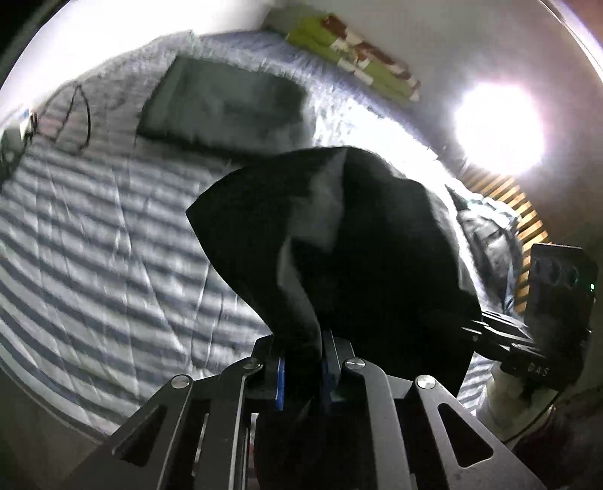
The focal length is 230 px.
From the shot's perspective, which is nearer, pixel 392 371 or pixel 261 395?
pixel 261 395

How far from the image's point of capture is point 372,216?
0.109 m

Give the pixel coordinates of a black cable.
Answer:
(88, 118)

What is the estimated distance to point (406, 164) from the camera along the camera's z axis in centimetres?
56.8

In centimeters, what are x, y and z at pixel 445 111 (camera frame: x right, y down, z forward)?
(89.1, -90.5, 102.7)

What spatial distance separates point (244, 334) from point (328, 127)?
43.6 centimetres

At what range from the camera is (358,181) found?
0.360 ft

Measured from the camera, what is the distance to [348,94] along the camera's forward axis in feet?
2.278

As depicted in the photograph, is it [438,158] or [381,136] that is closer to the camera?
[381,136]

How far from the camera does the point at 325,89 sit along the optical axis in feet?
1.973

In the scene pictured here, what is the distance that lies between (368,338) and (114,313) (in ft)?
0.620

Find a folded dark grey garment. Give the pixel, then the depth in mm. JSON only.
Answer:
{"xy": [222, 105], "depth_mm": 246}

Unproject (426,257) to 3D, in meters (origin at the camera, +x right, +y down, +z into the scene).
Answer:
(0.066, 0.000, 0.111)

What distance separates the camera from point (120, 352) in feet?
0.421

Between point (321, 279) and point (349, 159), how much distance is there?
0.206 ft

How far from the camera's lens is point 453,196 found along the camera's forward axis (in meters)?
0.661

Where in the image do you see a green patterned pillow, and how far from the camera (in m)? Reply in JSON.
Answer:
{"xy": [358, 60], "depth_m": 0.940}

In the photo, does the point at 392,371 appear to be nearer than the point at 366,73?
Yes

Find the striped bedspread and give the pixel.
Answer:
(94, 225)

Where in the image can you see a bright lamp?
(497, 127)

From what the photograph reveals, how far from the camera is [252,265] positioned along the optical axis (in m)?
0.089

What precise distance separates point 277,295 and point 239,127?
0.258 m
